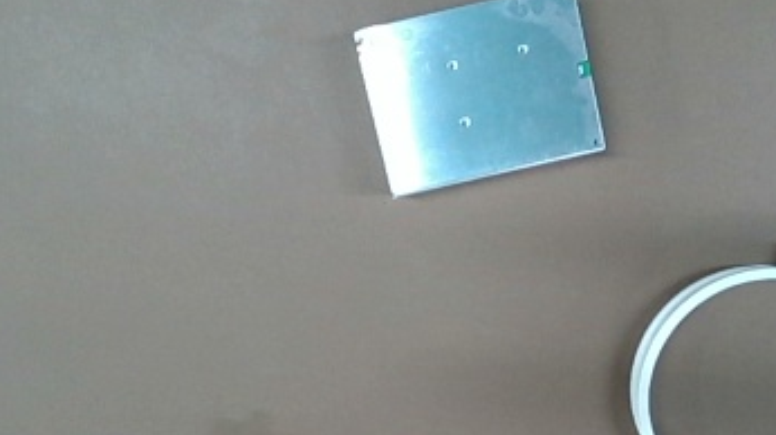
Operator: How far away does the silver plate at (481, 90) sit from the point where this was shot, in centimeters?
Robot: Looks like 51 centimeters.
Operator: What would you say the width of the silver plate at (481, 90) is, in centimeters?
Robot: I'd say 13 centimeters.
